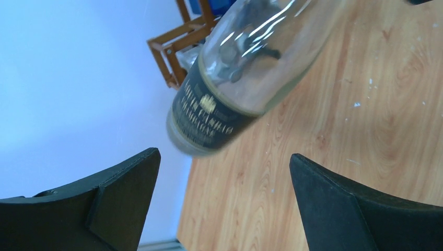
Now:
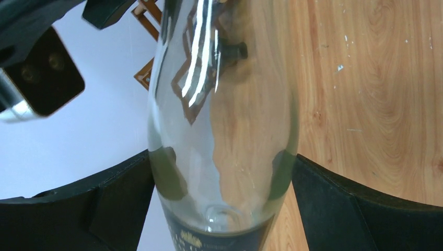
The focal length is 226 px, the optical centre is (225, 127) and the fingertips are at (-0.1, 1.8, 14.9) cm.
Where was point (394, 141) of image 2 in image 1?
[387, 181]
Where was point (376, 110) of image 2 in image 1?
[379, 150]
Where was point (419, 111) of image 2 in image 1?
[416, 162]
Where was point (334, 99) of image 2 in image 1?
[342, 129]
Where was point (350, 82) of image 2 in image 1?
[362, 119]
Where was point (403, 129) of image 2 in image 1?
[397, 173]
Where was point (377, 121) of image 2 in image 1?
[377, 160]
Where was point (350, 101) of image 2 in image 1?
[357, 135]
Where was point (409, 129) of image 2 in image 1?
[403, 174]
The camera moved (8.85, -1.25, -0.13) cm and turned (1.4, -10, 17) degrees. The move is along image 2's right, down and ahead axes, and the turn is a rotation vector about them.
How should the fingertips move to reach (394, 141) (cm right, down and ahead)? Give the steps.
In image 1: (387, 181)
Lens distortion: small
With the camera's turn undone = (387, 181) rotated by (-1.4, 10, -17) degrees = (468, 131)
Shift in x = 468 - 394 = 74 px
Pixels from centre = 468 - 225 = 243 px
Depth = (focal length * move right - pixels from centre * move ahead) / shift = (226 * 8.85 - 243 * (-0.13)) / 74 = (2000.1 - (-31.59)) / 74 = 2031.69 / 74 = 27.5 cm
Right of the camera ~ 20.9 cm
Down from the camera ~ 1.7 cm
Offset = (right, down, depth) - fingertips = (20.9, 1.7, 27.5) - (-0.1, 1.8, 14.9) = (21.0, -0.1, 12.6) cm
Between the fingers? no
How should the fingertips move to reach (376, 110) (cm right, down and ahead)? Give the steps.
In image 1: (379, 150)
Lens distortion: small
With the camera's turn undone = (379, 150) rotated by (-1.4, 10, -17) degrees = (446, 100)
Shift in x = 446 - 376 = 70 px
Pixels from centre = 446 - 225 = 221 px
Depth = (focal length * move right - pixels from centre * move ahead) / shift = (226 * 8.85 - 221 * (-0.13)) / 70 = (2000.1 - (-28.73)) / 70 = 2028.83 / 70 = 29.0 cm
Right of the camera ~ 19.7 cm
Down from the camera ~ -2.3 cm
Offset = (right, down, depth) - fingertips = (19.7, -2.3, 29.0) - (-0.1, 1.8, 14.9) = (19.8, -4.1, 14.1) cm
Between the fingers? no
